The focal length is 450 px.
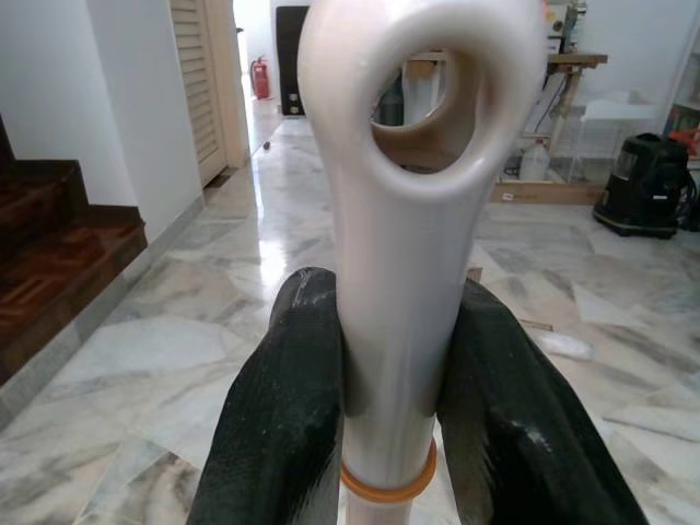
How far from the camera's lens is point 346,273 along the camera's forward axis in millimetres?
68

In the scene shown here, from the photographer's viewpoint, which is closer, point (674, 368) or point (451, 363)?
point (451, 363)

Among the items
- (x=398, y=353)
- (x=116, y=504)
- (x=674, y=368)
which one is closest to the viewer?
(x=398, y=353)

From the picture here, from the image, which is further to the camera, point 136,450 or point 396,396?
point 136,450

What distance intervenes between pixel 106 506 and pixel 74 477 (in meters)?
0.11

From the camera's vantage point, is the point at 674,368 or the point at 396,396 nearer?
the point at 396,396

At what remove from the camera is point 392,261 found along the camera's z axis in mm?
62

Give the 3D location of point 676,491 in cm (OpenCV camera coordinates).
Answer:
(65.5, 47.0, 91.7)

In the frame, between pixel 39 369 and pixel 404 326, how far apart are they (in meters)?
1.37

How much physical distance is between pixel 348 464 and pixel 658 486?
3.678ft

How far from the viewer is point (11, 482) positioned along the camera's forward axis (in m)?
0.92

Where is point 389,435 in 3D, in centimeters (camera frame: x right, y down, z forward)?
(0.6, 3.3, 8.6)

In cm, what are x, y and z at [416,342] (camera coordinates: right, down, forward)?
(0.9, 1.3, 7.1)

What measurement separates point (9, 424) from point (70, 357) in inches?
9.24

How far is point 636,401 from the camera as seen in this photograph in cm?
111.9

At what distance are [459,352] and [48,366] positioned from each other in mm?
1393

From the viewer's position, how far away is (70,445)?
99.5cm

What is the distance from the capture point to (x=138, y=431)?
40.43 inches

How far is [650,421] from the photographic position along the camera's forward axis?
3.498 feet

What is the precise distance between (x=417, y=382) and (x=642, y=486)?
44.01 inches

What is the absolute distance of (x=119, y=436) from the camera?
1015 millimetres

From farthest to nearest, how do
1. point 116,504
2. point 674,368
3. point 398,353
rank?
point 674,368 → point 116,504 → point 398,353

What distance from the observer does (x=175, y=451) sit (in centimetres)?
98.5
